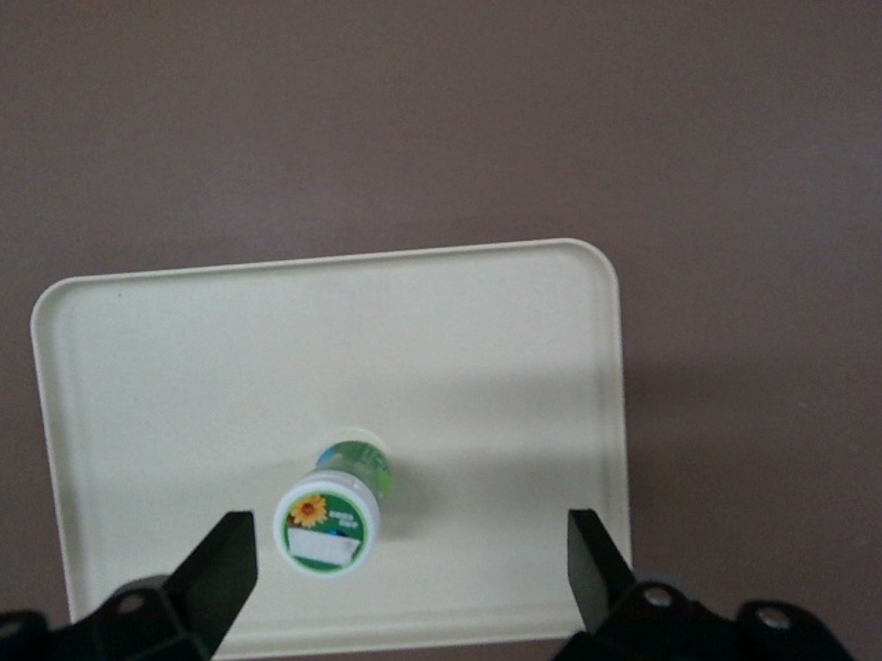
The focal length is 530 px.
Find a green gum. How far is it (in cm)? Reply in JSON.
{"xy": [332, 517], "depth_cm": 27.6}
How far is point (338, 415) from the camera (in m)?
0.355
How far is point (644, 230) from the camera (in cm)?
34.8
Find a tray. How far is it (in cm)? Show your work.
Position in the image: (181, 372)
Edge pixels: (52, 478), (625, 433)
Size in the image = √((625 − 52)² + (478 − 433)²) = 575 px
Actual size ≈ 38.6 cm
Depth = focal length × actual size / size in the image = 530 × 38.6 / 575 = 35.6 cm
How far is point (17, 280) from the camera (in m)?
0.349
